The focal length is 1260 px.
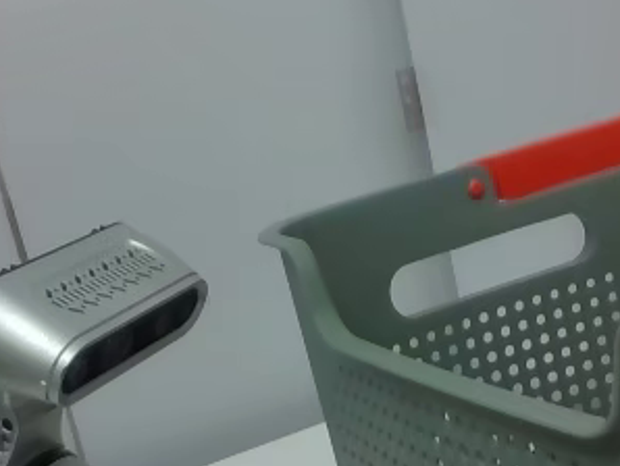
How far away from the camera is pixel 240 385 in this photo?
0.92 m

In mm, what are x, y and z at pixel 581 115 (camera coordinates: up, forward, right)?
(69, 759, 160)

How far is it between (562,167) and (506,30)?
196 millimetres

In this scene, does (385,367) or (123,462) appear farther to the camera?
(123,462)

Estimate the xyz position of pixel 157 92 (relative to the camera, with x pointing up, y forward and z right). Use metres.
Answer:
(0.096, 0.875, -0.105)

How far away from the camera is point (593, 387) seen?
2.118 ft

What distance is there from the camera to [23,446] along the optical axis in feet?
1.54

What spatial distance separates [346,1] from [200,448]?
1.113ft

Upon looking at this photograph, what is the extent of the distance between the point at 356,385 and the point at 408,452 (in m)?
0.04

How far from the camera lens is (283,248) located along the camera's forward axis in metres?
0.52

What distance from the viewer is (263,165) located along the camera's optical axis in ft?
2.98

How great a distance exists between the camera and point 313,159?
0.92m

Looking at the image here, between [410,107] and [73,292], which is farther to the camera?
[410,107]

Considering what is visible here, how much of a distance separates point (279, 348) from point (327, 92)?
190 mm

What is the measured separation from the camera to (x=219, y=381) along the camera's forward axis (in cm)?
91.7

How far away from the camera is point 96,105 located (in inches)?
33.91

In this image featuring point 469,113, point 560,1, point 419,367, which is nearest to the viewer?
point 419,367

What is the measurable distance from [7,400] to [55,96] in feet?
1.39

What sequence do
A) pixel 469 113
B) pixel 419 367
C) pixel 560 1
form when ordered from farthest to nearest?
pixel 469 113 > pixel 560 1 > pixel 419 367

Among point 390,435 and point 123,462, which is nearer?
point 390,435

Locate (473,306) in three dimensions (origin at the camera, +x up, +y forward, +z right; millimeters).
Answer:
(-36, 621, 80)

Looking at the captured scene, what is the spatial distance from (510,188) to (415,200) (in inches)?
2.09

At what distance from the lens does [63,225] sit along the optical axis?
0.86 metres
